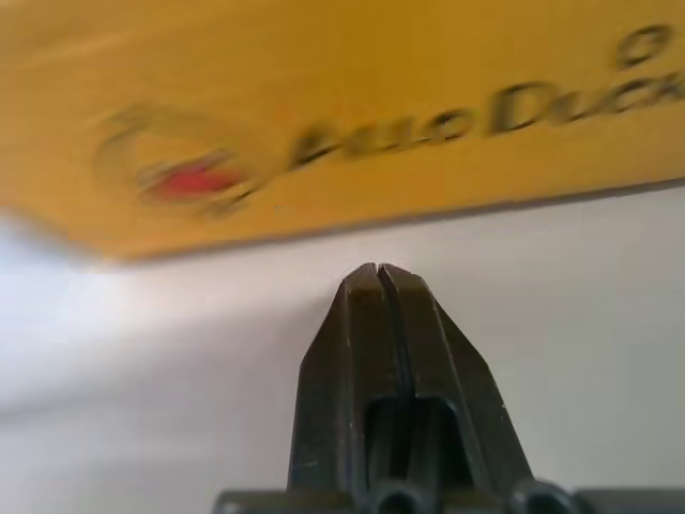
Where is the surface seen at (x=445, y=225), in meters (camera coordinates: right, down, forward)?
(0.026, -0.009, 0.107)

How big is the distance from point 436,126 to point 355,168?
0.059 feet

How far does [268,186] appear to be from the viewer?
3.53 inches

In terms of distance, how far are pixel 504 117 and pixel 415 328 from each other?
1.71 inches

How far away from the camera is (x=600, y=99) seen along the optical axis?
7.9cm

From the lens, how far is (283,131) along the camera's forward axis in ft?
0.249

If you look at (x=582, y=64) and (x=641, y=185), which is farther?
(x=641, y=185)

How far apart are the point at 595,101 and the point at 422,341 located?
0.189 feet

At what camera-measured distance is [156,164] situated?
0.284 feet

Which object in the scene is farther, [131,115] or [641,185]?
[641,185]

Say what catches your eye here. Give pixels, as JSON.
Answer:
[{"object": "yellow lid", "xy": [320, 96]}]

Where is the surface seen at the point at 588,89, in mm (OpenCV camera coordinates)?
(45, -32, 77)

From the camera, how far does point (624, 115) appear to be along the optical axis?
81 mm

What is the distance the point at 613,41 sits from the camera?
0.070 metres

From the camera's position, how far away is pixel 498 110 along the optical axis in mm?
77

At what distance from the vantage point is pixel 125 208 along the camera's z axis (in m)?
0.097
